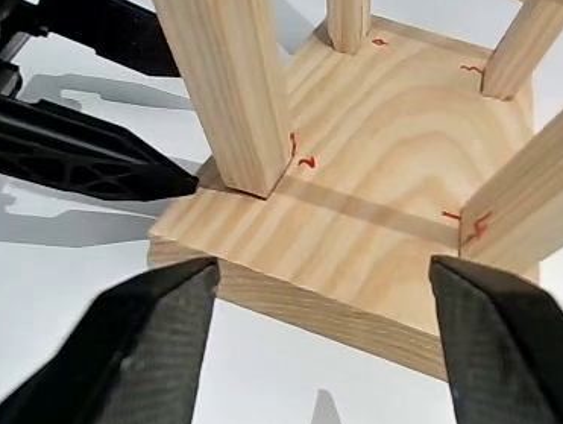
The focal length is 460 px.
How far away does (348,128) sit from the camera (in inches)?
8.71

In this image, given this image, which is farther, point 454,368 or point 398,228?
point 398,228

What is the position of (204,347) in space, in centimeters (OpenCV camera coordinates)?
(-1.6, 2.9, 9.9)

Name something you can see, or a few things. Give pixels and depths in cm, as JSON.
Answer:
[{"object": "board", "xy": [386, 139], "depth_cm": 21.8}]

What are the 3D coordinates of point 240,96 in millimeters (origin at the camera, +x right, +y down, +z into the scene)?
(-12, -34, 139)

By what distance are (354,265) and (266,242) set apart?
33mm

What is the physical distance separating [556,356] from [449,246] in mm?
120

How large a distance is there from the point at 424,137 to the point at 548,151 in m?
0.10

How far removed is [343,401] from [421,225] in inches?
2.92

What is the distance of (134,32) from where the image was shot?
0.22 m

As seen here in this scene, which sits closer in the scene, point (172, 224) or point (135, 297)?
point (135, 297)

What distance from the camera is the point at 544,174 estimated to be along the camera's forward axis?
127mm

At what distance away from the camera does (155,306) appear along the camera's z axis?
73 mm

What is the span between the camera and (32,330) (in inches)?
6.46

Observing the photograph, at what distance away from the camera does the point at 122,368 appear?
62 mm

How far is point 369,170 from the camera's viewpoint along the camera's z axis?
200 mm

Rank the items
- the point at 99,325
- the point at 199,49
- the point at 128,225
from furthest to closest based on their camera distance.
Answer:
the point at 128,225 > the point at 199,49 > the point at 99,325

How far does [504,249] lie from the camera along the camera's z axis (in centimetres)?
14.8
